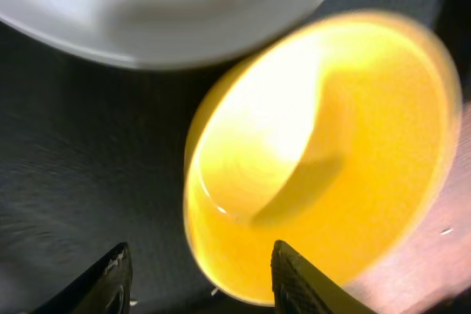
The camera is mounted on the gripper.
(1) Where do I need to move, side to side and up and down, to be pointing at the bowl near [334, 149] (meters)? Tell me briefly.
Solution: 0.072 metres right and 0.008 metres up should do it.
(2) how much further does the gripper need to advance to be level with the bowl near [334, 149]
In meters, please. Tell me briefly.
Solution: Around 0.069 metres forward.
